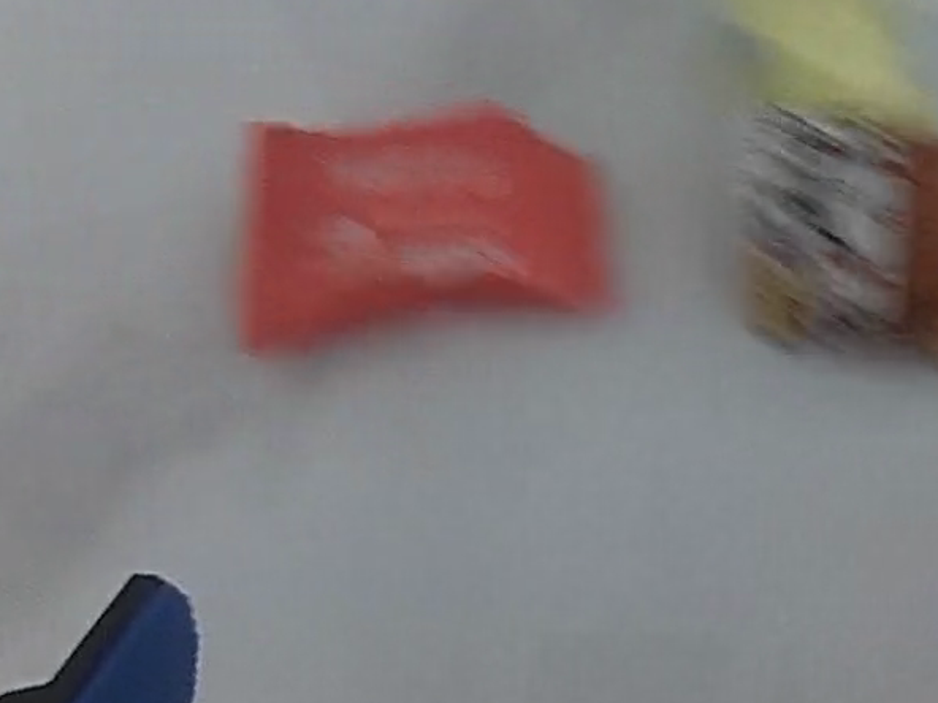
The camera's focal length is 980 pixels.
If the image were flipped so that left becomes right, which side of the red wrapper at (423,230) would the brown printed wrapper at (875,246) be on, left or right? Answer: left
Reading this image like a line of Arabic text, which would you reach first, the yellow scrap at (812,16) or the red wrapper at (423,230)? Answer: the yellow scrap
